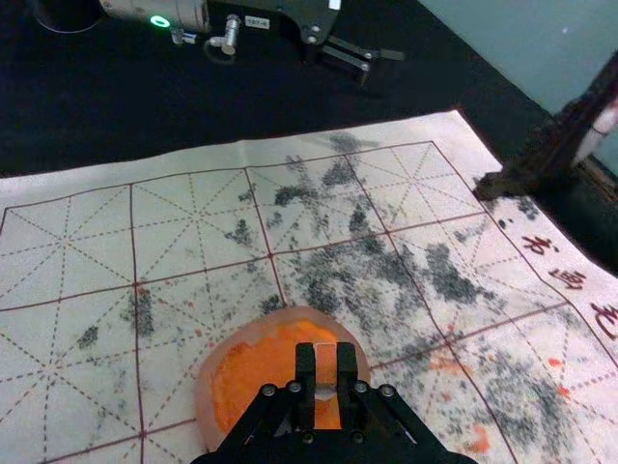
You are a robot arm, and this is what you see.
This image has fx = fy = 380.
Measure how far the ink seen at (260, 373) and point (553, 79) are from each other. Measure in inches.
That's roughly 18 in.
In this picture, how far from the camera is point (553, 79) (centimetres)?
About 42 cm from the camera.
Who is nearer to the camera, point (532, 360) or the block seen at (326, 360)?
The block seen at (326, 360) is in front.
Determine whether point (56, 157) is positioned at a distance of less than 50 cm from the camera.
yep
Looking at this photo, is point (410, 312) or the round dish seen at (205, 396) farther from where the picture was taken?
Point (410, 312), it's more distant.
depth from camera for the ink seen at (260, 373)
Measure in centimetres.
The depth is 22 cm.
